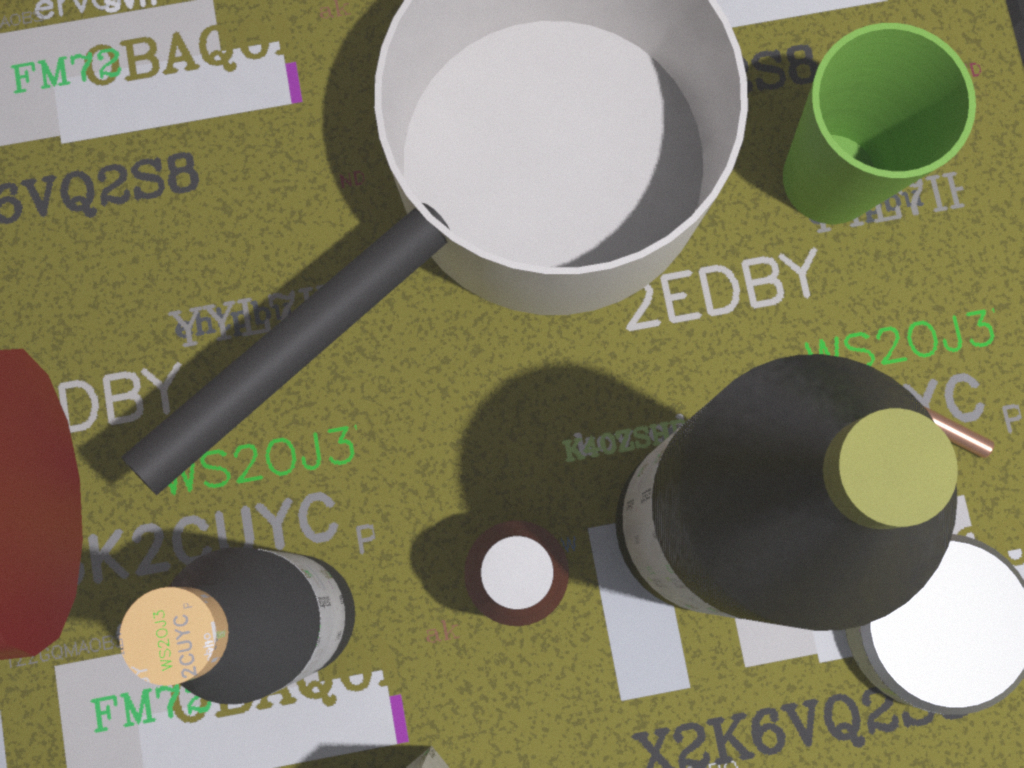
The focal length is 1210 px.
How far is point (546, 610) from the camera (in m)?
0.53
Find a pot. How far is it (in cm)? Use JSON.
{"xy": [513, 174], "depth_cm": 63.7}
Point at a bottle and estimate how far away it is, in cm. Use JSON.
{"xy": [794, 499], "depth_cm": 33.7}
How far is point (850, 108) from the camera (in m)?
0.61
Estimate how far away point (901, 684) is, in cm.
56.6
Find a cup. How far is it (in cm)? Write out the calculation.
Location: (877, 121)
Endpoints: (784, 168), (960, 59)
Span in the image = √((960 - 784)² + (168 - 59)²) = 207 px
Physical span ≈ 10.4 cm
Distance = focal length × physical span / span in the image = 1210 × 10.4 / 207 = 60.8 cm
